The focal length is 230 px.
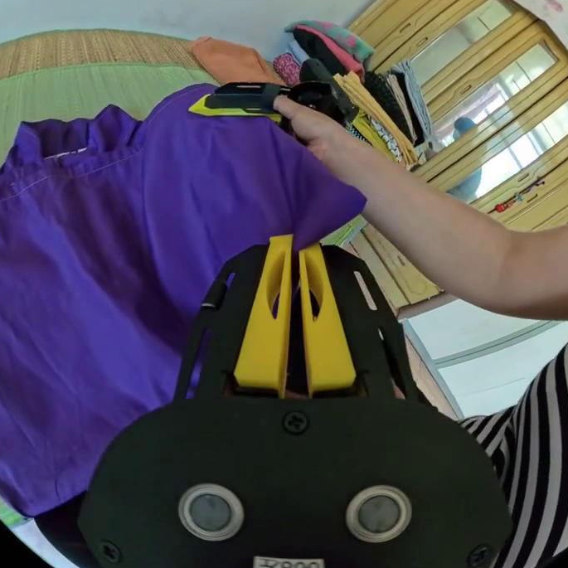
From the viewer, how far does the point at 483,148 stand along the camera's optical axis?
133.0 centimetres

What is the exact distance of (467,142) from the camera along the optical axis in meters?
1.38

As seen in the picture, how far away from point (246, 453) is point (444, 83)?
2.33 meters

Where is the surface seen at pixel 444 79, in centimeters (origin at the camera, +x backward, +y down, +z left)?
(-110.2, -158.2, -129.3)

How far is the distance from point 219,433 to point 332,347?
0.04 meters

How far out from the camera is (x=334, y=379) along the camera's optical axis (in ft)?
0.22

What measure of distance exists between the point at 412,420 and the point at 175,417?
61 mm

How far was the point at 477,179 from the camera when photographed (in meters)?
1.54

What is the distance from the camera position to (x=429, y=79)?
1.18m

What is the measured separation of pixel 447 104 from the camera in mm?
1235

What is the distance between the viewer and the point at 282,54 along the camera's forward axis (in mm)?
1183

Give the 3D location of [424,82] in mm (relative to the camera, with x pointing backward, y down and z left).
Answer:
(-1218, -1605, -1159)

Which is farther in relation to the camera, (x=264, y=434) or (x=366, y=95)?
(x=366, y=95)

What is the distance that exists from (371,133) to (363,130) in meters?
0.04

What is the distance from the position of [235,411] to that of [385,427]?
0.04 m

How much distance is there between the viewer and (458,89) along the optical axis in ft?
3.58

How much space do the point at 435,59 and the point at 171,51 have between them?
196.0 centimetres

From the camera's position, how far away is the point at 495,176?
141.6 cm

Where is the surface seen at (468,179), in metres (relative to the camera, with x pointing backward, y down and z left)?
(-1.588, -0.898, -1.704)
